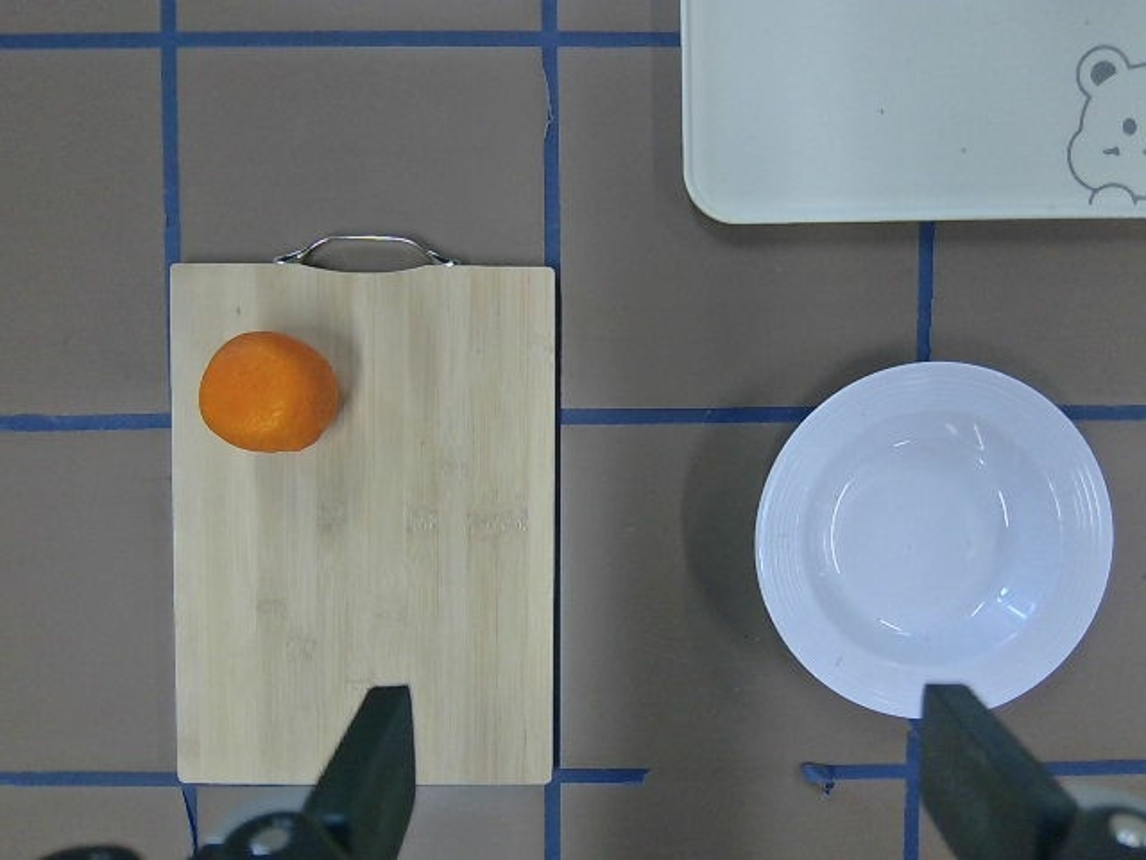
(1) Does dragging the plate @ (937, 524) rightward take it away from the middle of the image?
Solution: yes
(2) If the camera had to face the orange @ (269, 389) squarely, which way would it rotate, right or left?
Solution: left
